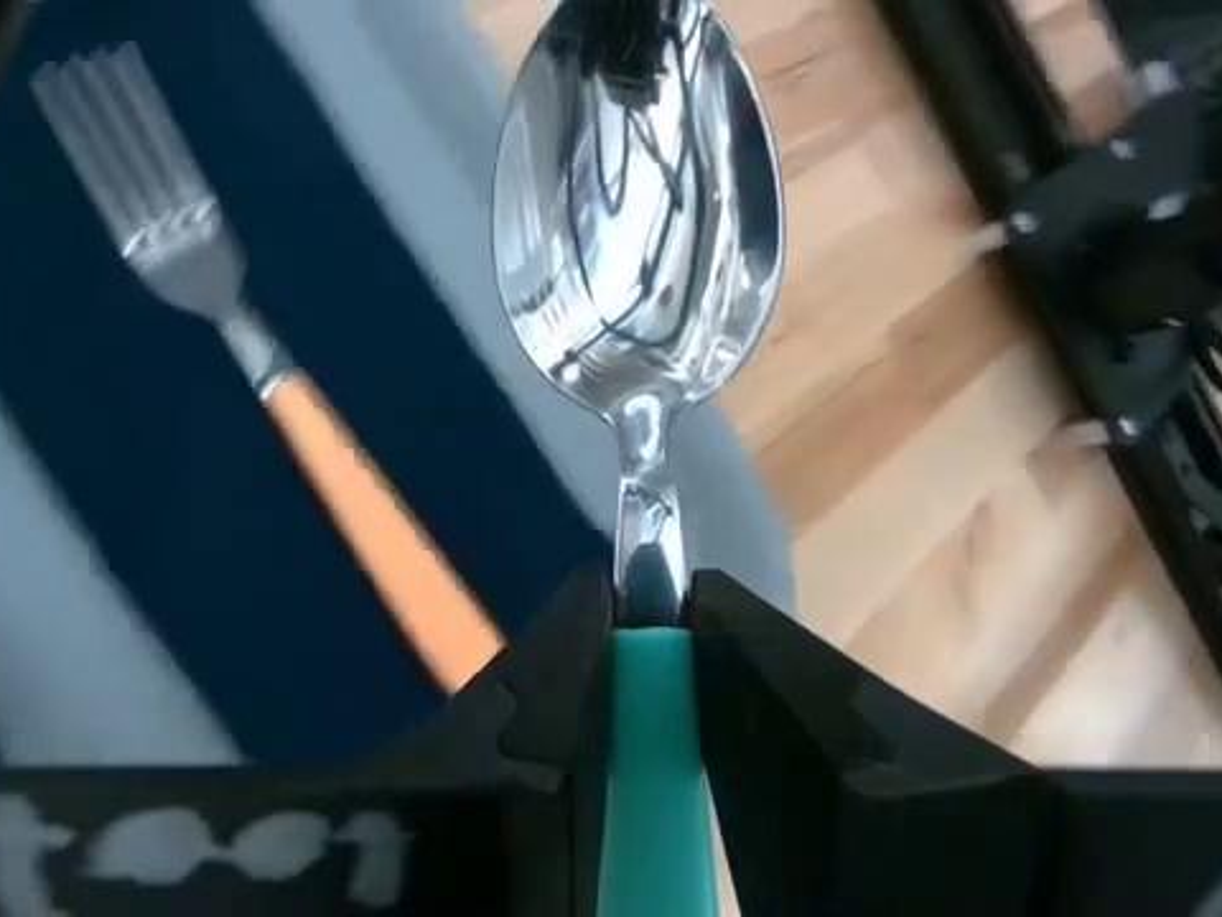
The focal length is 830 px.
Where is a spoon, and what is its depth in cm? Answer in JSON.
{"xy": [637, 177], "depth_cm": 11.6}
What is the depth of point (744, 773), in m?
0.08
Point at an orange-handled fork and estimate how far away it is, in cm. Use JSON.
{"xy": [100, 98], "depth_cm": 22.2}
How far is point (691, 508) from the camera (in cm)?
27.0
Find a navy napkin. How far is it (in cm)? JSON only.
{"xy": [138, 419], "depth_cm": 21.1}
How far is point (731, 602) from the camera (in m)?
0.10
